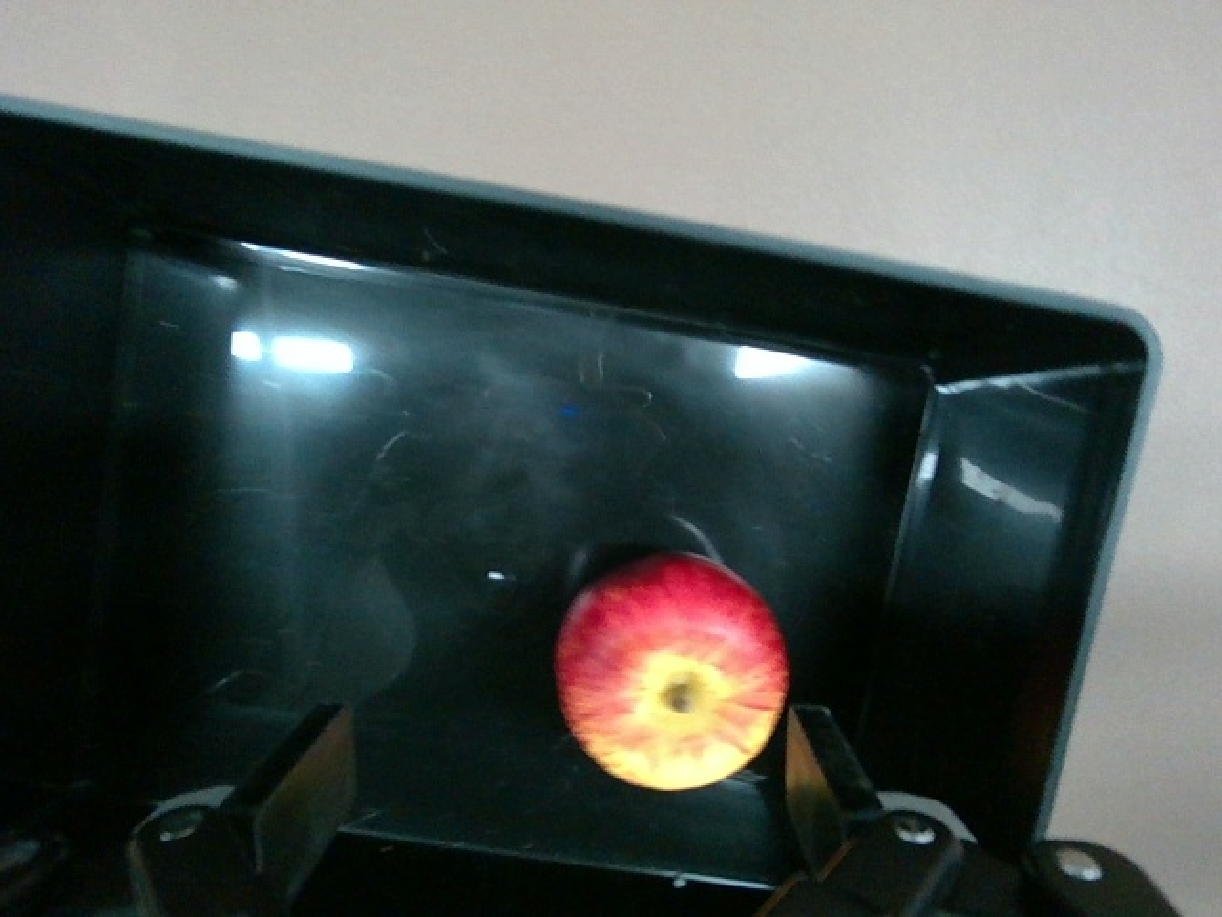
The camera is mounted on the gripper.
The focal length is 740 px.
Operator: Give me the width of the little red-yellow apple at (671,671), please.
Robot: roughly 7.2 centimeters
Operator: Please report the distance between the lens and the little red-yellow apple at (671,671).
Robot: roughly 22.3 centimeters
